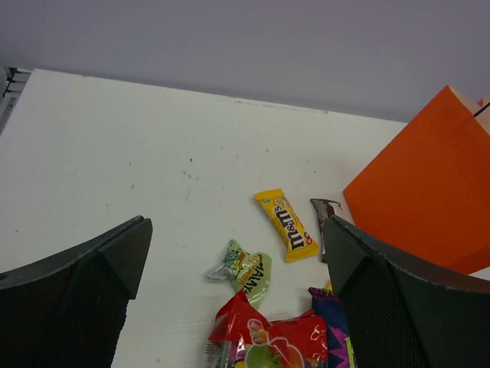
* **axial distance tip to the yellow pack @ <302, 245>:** 0.174 m.
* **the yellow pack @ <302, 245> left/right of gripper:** Right.
